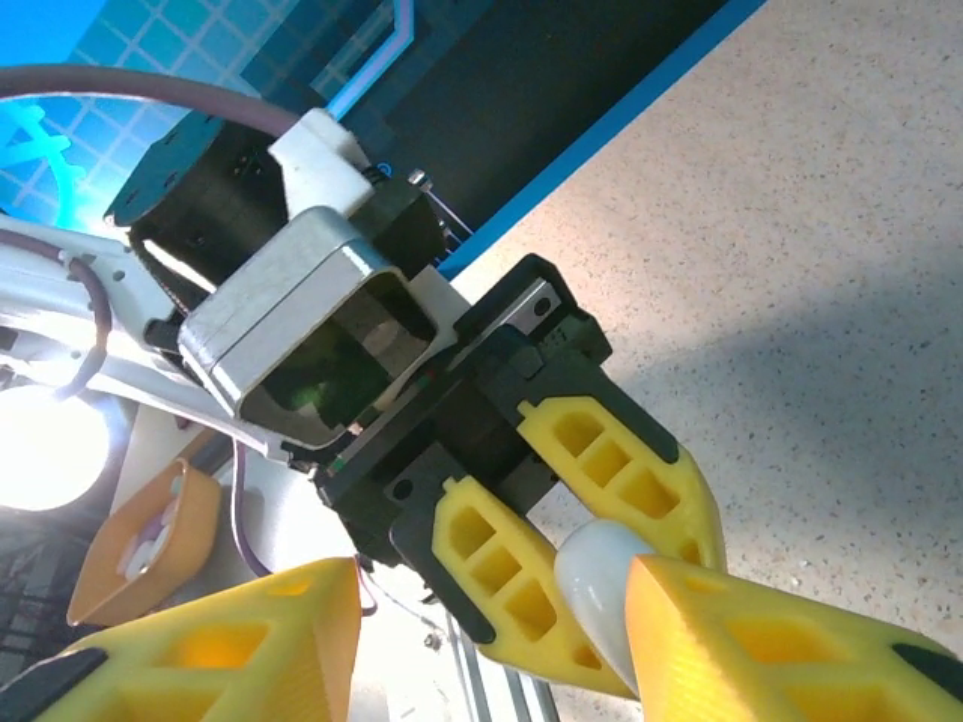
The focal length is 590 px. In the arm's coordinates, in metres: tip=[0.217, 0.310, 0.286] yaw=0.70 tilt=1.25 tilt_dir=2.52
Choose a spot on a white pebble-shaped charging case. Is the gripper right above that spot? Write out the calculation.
White pebble-shaped charging case: at (599, 579)
Spot straight below the gripper: (595, 633)
Gap right in the image ≈ 0.003 m
Gap up in the image ≈ 0.009 m
Image right, in the arm's axes = (cos(yaw), sin(yaw)) = (cos(0.70), sin(0.70)) = (0.765, 0.644)
Image up, in the arm's axes = (-sin(yaw), cos(yaw)) = (-0.644, 0.765)
Move = gap right × image right + gap up × image up = 0.003 × (0.765, 0.644) + 0.009 × (-0.644, 0.765) = (-0.004, 0.009) m
Target = tip + move = (0.217, 0.310) + (-0.004, 0.009) = (0.213, 0.319) m
Distance to move = √((-0.004)² + 0.009²) = 0.010 m
Lined up (within 0.02 m)? 0.010 < 0.02, so yes
